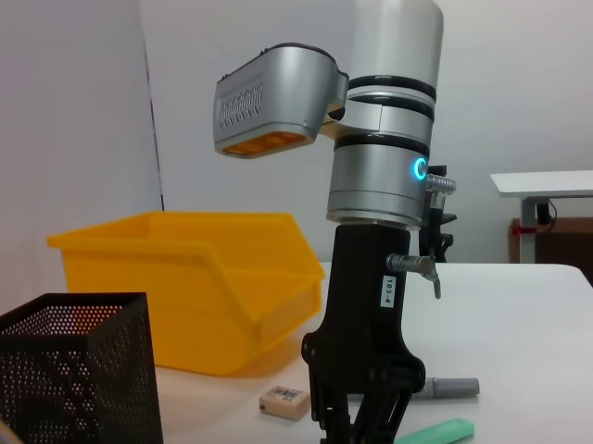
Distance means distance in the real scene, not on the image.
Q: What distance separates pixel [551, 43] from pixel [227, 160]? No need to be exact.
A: 2.1 m
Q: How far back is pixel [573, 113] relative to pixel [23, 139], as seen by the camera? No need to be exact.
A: 1.8 m
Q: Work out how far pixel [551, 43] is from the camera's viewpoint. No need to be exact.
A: 2.4 m
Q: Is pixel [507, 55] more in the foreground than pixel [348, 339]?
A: no
